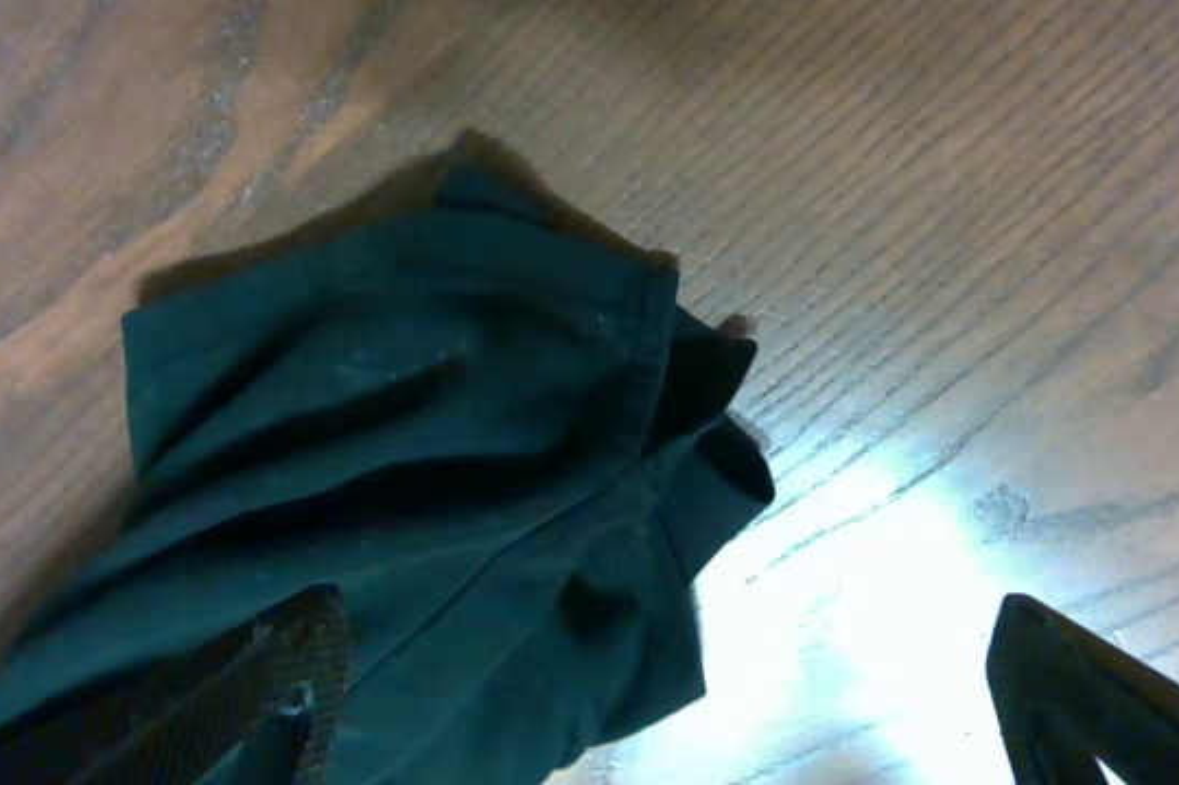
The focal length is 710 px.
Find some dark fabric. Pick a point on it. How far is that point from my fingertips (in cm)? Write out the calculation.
Where the fingertips would meet: at (668, 648), depth ≈ 9.5 cm
Dark fabric: at (436, 436), depth ≈ 19.4 cm
Forward = object depth - fingertip depth = 19.4 - 9.5 = 9.9 cm
Right of the fingertips ≈ -6.4 cm
Down from the fingertips ≈ -2.2 cm
Total distance = √(forward² + right² + down²) = √(9.9² + (-6.4)² + (-2.2)²) = 12.0 cm
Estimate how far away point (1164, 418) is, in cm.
19.6
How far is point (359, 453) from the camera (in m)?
0.196
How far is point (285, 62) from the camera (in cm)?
16.7
